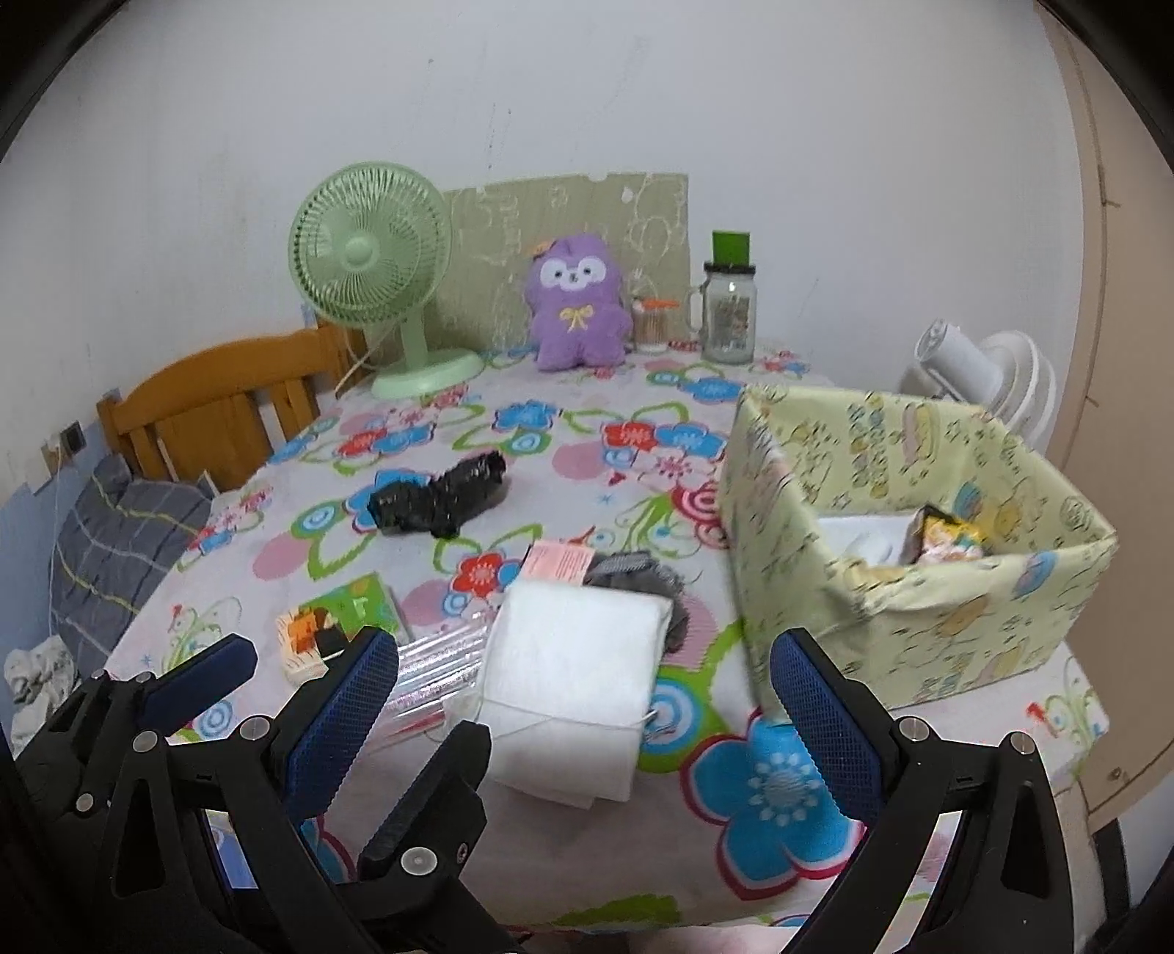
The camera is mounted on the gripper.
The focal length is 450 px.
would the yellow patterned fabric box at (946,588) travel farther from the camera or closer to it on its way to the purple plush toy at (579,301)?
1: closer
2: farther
2
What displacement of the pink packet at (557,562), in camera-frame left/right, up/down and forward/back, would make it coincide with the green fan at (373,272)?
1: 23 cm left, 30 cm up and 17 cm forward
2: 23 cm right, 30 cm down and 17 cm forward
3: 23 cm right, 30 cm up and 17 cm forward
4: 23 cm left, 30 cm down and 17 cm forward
1
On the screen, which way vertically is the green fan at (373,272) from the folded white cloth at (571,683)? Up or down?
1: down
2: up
2
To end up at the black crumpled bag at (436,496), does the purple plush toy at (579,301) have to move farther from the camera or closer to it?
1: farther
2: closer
2
